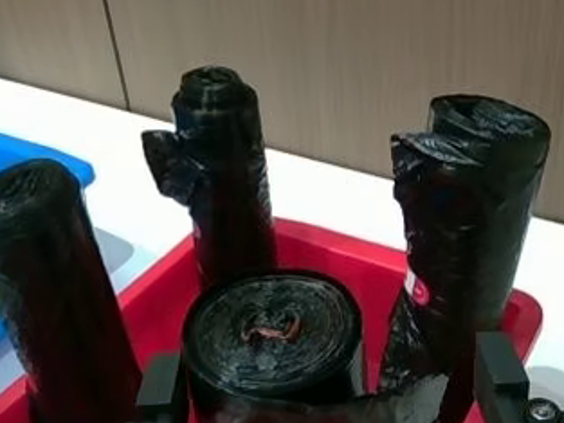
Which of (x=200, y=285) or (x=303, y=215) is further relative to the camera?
(x=303, y=215)

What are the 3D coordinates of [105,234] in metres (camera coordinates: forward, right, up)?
(0.516, -0.126, -0.016)

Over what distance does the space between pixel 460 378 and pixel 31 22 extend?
0.580m

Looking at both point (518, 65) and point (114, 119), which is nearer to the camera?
point (518, 65)

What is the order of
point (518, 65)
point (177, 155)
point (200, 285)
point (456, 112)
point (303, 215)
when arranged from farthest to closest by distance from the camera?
point (303, 215) > point (518, 65) > point (200, 285) > point (177, 155) > point (456, 112)

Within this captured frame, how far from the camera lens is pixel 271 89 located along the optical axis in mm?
563

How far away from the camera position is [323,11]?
19.46 inches

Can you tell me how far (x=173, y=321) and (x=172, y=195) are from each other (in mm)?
71

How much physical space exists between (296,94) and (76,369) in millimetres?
334

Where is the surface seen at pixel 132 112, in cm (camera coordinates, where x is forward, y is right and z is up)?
(67.9, -14.2, 9.5)

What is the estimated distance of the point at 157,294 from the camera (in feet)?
1.159

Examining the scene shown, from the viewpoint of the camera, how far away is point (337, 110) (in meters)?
0.534

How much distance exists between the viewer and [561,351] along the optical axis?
0.379 meters

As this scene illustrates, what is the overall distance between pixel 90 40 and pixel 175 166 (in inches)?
15.49

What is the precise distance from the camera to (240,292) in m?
0.190

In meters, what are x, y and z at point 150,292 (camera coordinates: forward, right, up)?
(0.349, -0.063, -0.038)

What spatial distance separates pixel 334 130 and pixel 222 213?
0.239 m

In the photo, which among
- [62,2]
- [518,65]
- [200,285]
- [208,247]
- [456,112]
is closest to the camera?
[456,112]

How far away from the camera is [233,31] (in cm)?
55.4

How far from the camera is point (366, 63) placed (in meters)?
0.496

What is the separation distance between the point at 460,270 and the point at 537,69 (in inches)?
8.29

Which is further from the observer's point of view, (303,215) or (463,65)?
(303,215)

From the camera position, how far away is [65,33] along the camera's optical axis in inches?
26.70
